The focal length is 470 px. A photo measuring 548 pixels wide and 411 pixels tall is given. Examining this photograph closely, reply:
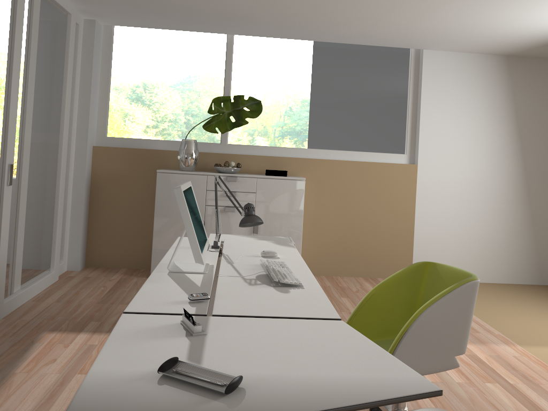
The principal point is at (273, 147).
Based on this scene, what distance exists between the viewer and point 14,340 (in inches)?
121

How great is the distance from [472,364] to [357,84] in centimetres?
321

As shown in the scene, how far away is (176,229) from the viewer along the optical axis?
4.78 metres

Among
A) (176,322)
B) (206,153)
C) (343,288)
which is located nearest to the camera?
(176,322)

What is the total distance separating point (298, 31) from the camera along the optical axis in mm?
4960

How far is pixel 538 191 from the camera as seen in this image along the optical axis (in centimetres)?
548

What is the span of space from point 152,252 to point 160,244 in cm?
12

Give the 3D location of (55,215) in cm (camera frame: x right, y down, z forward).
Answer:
(-204, 64, 440)

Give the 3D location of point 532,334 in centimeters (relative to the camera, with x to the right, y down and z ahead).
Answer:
(206, 149, 376)

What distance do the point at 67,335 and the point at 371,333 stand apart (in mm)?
2131

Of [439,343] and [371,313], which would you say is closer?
[439,343]

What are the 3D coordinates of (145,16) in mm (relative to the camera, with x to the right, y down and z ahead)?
(-1288, -1310, 4714)

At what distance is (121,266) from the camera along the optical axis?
16.7 feet

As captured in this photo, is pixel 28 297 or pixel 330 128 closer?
pixel 28 297

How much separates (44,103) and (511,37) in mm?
4450

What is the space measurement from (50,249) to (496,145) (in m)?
4.85

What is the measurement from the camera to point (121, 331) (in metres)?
1.52

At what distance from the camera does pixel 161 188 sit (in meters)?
4.78

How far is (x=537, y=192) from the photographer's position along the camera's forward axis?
5472mm

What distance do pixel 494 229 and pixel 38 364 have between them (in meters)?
4.76

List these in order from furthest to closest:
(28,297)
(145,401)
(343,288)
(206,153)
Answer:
(206,153) > (343,288) > (28,297) > (145,401)

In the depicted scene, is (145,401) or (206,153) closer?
(145,401)

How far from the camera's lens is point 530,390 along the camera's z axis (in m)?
2.77
